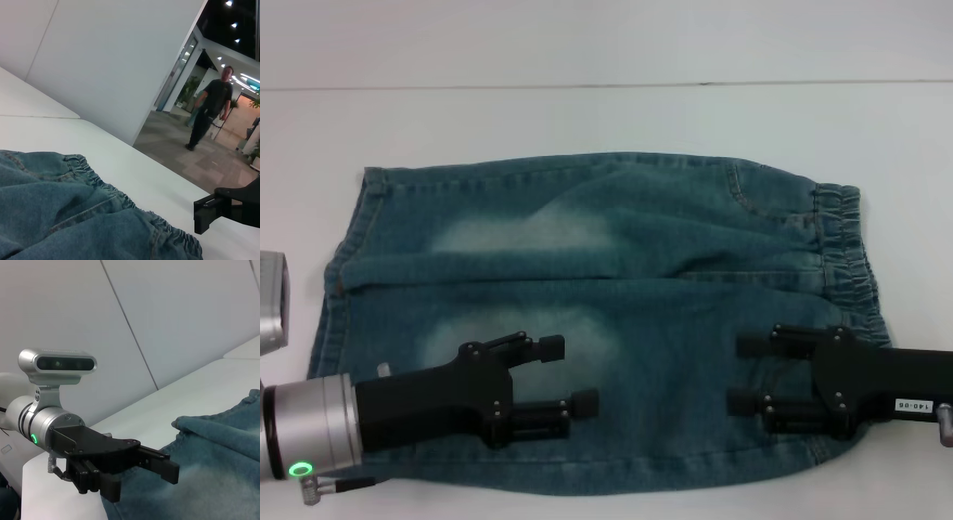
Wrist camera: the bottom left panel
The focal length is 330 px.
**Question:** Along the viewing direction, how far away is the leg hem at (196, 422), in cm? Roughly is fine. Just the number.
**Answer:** 51

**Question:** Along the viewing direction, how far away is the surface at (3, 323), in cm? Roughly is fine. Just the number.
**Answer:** 76

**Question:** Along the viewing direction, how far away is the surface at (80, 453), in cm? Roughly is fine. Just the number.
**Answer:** 32

